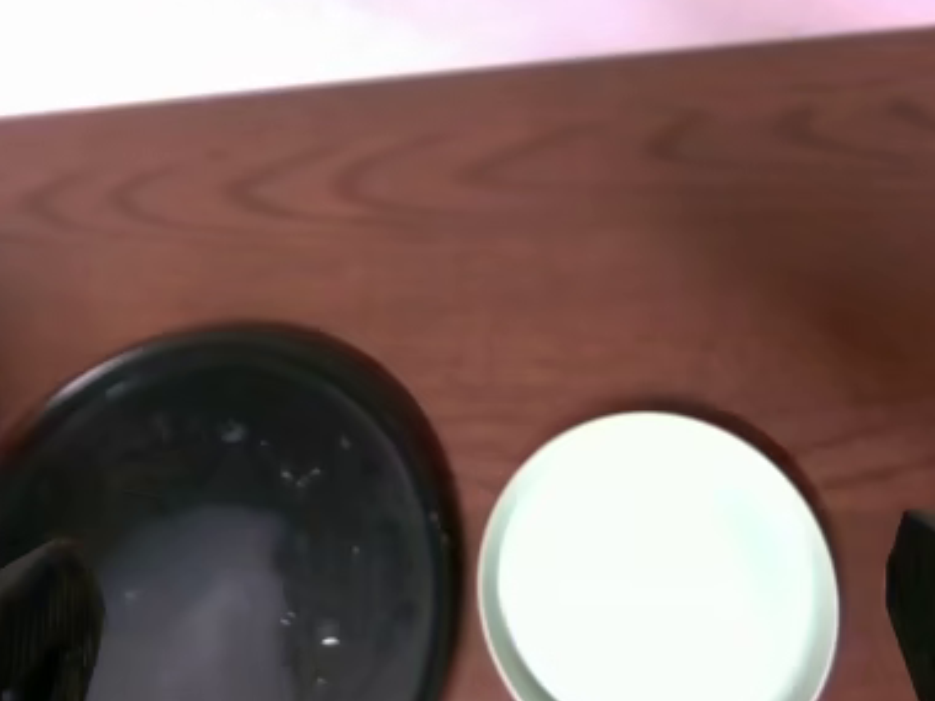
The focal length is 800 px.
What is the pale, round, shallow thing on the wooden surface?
A plate or shallow dish

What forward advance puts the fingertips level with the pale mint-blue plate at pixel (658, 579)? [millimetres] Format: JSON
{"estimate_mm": 267}

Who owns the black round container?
I can't tell from the image.

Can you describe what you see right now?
I see a brown wood-grained surface with a round white dish on it beside a larger round black pan-like container that has small shiny spots inside, and dark gripper tips at the lower edges.

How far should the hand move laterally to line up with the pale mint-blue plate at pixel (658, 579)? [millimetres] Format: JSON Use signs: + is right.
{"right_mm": 103}

